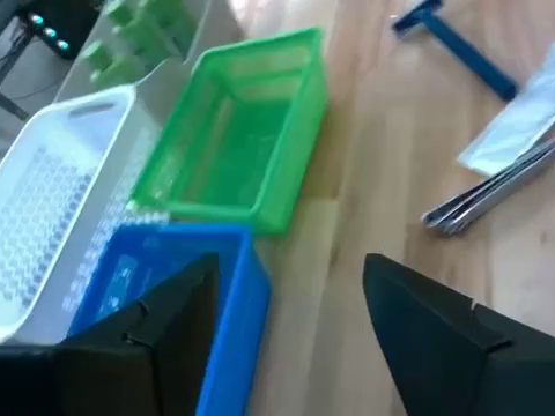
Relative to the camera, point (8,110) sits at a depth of 2866 mm.
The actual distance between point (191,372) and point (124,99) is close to 263 mm.
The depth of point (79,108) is 316 mm.
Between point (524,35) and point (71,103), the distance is 349 mm.
